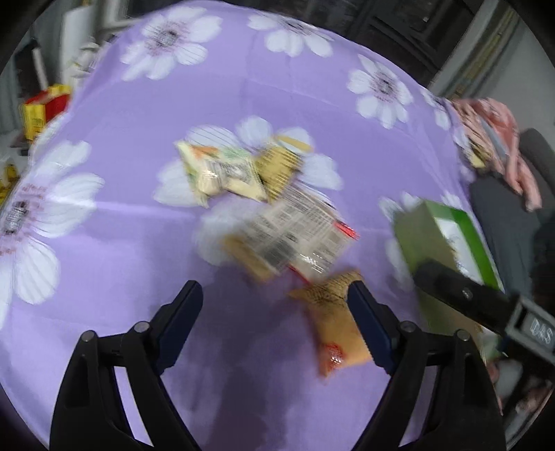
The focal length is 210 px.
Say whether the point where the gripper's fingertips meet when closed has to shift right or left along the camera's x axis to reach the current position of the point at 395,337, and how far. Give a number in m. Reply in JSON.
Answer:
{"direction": "right", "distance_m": 0.045}

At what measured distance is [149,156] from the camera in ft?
0.681

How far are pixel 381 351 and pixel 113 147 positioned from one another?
12.36 inches

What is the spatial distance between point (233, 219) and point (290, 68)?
16.15 inches

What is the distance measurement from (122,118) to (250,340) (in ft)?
1.102

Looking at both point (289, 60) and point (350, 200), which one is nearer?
point (350, 200)

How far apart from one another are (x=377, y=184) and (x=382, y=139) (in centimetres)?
20.6

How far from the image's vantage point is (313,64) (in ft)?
1.307

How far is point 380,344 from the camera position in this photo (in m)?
0.070

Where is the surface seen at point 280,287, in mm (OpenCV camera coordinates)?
(2, 53, 181)

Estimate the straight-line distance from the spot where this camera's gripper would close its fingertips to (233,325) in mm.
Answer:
57

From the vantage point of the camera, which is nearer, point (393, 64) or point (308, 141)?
point (308, 141)

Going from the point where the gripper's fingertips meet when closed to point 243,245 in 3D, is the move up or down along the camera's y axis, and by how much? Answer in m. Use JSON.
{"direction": "up", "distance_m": 0.020}

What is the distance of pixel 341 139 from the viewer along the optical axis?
378mm

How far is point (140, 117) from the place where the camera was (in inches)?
9.40

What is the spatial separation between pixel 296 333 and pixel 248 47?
0.536m

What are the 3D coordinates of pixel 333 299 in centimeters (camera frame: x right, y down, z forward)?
(4.4, 5.8, 15.9)

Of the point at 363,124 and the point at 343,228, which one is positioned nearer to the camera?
the point at 343,228

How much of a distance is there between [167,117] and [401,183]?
0.445 m

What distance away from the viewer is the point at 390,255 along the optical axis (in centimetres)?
25.2

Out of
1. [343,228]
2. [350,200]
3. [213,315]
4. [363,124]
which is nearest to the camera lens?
[213,315]

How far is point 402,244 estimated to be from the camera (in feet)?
0.864

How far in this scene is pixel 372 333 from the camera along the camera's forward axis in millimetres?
78

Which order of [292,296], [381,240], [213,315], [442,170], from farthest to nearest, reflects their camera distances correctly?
[442,170] → [381,240] → [292,296] → [213,315]

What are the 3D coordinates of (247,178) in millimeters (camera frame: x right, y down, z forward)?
(-31, -50, 211)

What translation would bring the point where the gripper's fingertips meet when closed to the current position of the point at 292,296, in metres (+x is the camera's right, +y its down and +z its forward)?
(0.013, 0.026, 0.049)

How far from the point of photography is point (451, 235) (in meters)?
0.333
